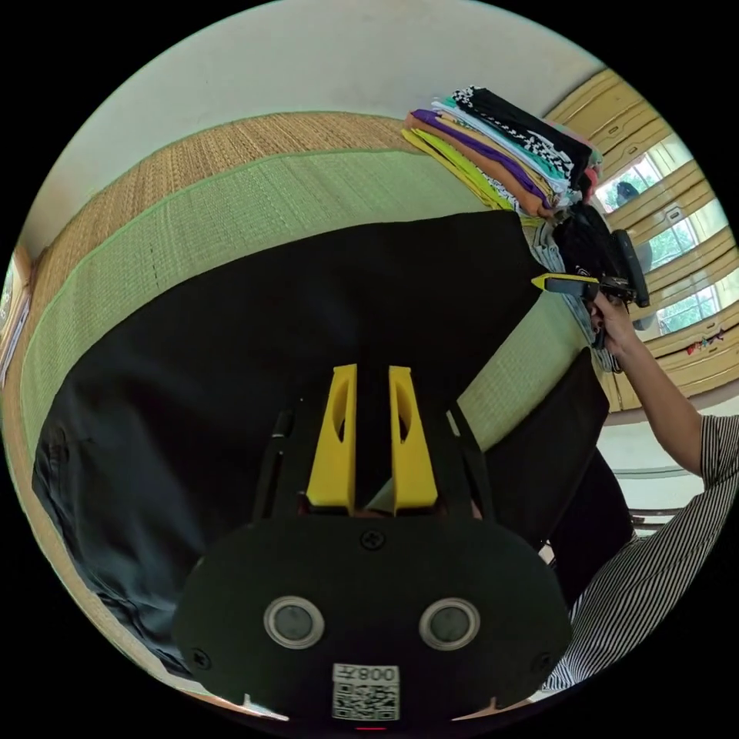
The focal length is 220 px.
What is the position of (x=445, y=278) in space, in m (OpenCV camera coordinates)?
(0.121, -0.164, 0.330)

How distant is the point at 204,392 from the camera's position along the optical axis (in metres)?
0.197

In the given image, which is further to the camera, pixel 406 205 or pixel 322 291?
pixel 406 205

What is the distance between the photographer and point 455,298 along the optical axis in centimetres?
32.9

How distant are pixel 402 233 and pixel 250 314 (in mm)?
275

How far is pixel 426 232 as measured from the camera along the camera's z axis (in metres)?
0.341

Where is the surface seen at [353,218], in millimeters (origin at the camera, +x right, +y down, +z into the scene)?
(-33, -266, 308)

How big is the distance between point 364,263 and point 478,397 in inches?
10.55

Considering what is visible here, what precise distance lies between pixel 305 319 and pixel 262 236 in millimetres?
158

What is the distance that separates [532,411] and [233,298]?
0.528 metres

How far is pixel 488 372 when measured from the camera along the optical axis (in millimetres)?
337

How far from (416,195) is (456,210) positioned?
0.367 feet

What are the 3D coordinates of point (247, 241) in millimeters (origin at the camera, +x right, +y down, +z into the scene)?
(-181, -194, 245)

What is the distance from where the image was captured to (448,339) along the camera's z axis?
30.9 cm

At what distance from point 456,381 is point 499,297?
0.219 m

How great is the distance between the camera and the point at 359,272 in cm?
28.1

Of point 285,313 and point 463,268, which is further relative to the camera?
point 463,268

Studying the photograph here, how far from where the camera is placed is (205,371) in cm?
20.1

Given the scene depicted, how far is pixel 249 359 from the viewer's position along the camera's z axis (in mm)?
219

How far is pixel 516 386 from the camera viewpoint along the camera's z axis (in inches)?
14.01

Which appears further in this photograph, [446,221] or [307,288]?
[446,221]
